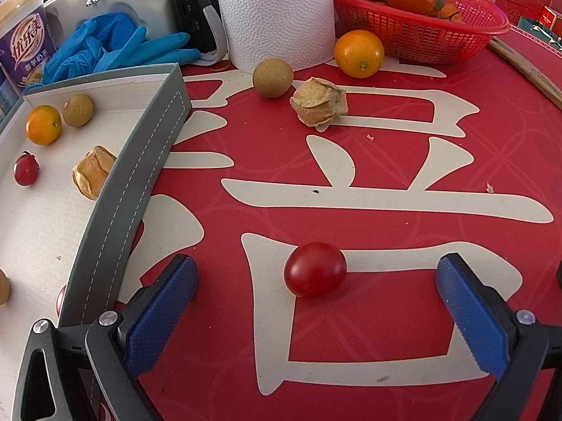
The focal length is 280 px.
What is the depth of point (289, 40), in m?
0.173
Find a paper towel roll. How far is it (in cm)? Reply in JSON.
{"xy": [274, 1], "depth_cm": 14.8}
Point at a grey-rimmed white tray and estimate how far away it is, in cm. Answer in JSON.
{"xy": [139, 185], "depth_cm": 12.1}
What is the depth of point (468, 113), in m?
0.172
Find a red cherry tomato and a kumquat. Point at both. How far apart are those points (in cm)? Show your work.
Red cherry tomato: at (314, 268), depth ≈ 9.5 cm
Kumquat: at (359, 53), depth ≈ 16.7 cm
Difference in the image plane ≈ 11.4 cm
Depth difference = 16.7 − 9.5 = 7.2 cm
Distance = √(difference in the image plane² + depth difference²) = √(11.4² + 7.2²) = 13.5 cm
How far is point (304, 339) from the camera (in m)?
0.096
